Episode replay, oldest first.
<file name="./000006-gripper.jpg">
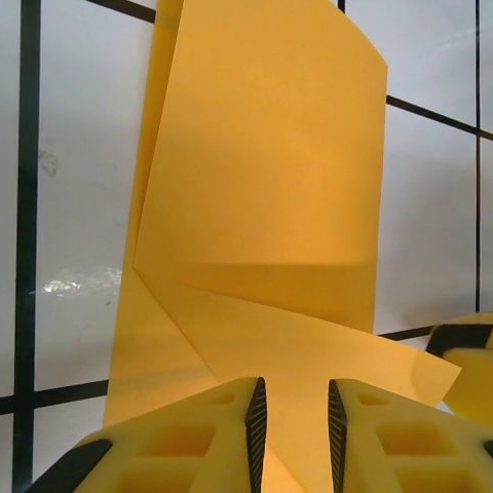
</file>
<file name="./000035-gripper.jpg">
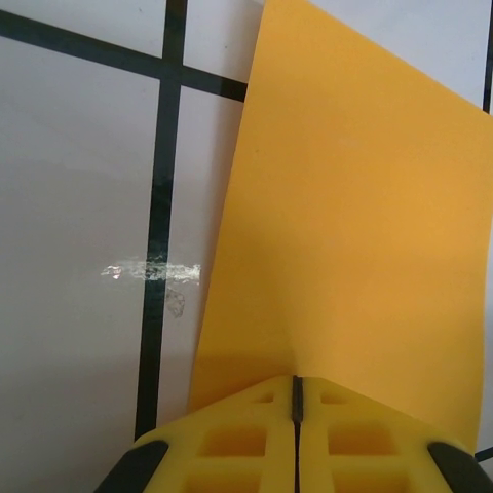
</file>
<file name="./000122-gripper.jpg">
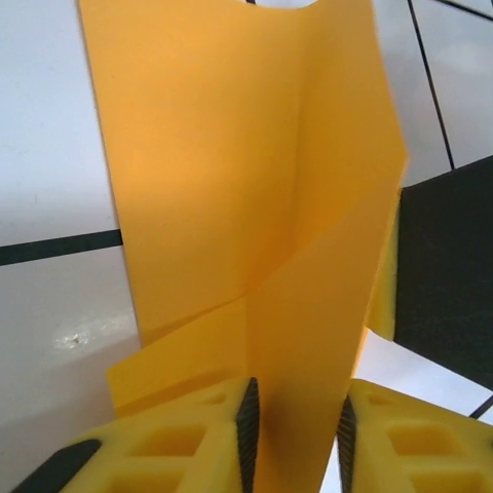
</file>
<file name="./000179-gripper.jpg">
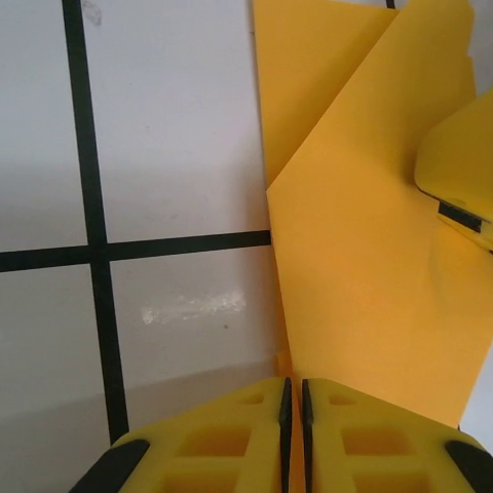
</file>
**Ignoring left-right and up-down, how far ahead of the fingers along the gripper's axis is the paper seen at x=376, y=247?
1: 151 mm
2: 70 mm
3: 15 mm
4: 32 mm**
4: 32 mm

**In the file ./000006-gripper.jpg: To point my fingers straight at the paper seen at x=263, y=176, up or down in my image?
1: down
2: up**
2: up

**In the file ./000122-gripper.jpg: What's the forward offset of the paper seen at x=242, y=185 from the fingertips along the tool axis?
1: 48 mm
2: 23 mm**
1: 48 mm

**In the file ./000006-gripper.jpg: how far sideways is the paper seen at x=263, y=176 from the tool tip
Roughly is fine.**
left by 11 mm

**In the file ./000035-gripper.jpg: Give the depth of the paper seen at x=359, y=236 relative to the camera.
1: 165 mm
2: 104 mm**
2: 104 mm

